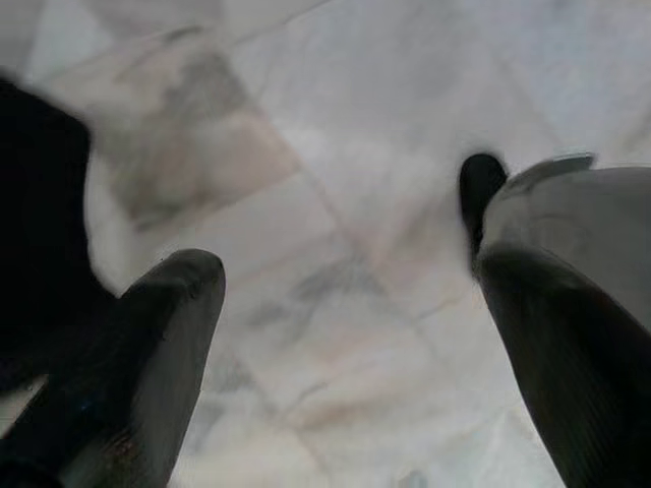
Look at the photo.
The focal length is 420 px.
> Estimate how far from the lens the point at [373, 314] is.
64.3 cm.
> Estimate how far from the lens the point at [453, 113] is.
59.4 cm.
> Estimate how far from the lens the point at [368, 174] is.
62.5 cm.
